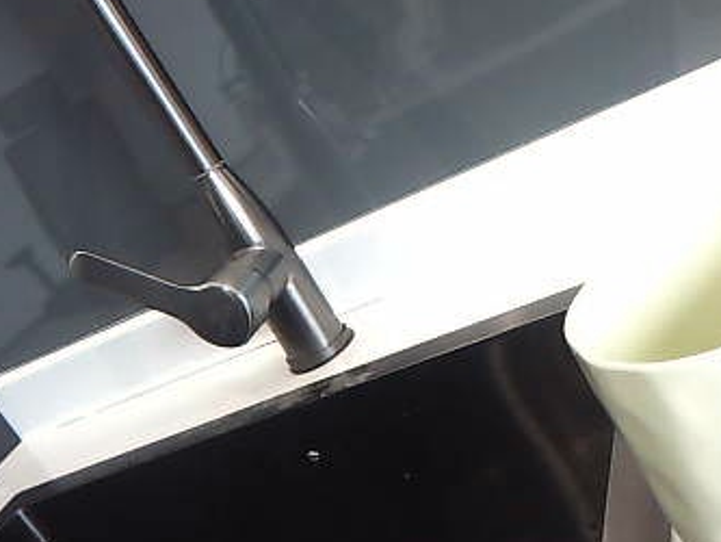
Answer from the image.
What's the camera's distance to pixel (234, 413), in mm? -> 632 millimeters.
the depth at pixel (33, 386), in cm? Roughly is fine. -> 84 centimeters.
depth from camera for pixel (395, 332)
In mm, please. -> 620 millimeters.
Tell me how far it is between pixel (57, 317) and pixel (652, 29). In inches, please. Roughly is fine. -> 20 inches.
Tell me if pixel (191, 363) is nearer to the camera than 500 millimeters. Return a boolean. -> False
